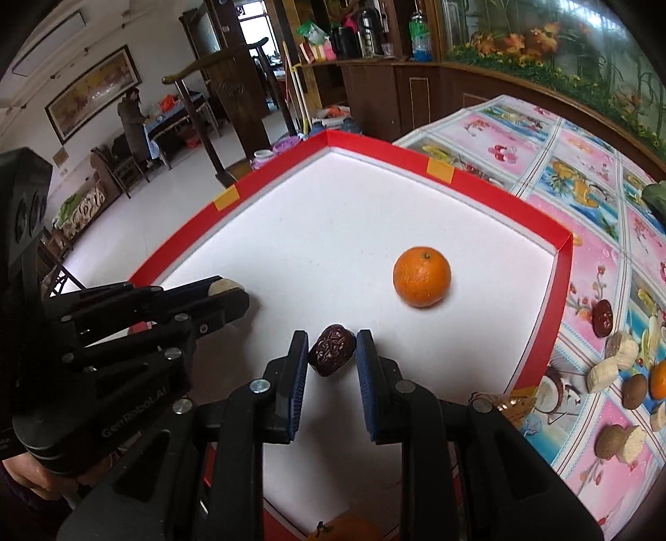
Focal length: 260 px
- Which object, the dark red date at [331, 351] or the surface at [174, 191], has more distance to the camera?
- The surface at [174, 191] sits farther back.
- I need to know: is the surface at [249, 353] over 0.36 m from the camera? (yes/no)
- No.
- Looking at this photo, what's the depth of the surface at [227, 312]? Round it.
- 0.14 m.
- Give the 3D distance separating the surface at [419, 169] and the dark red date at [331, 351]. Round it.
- It's about 0.17 m.
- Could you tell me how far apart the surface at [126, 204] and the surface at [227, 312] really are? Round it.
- 3.61 m or so.
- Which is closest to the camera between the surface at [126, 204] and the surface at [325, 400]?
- Pretty sure it's the surface at [325, 400].
